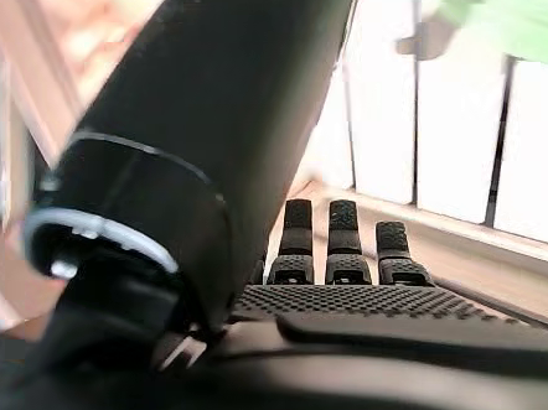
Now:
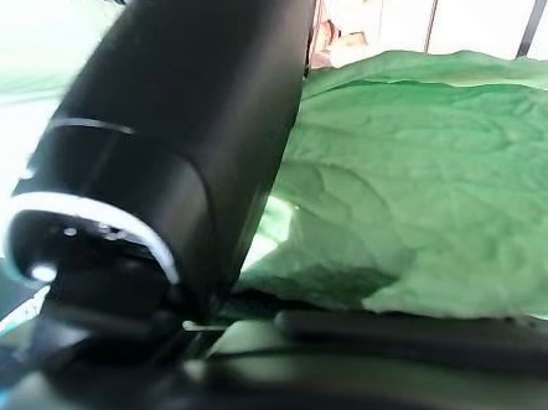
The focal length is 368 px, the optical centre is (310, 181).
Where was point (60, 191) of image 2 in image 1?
moved
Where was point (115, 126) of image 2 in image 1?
on the gripper
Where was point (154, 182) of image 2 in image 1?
on the gripper
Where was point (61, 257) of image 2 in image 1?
on the gripper
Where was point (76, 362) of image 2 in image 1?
on the gripper
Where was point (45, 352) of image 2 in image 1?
on the gripper
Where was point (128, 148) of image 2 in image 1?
on the gripper
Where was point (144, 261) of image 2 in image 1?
on the gripper
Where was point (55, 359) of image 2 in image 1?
on the gripper
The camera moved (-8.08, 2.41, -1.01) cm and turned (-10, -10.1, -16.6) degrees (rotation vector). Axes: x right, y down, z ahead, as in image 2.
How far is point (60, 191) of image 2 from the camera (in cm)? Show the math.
Same point in image 1: it moved, so can't triangulate
Depth ≈ 4.0 cm
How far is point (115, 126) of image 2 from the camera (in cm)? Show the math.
Same point in image 1: it moves with the camera, so can't triangulate
Depth ≈ 4.4 cm
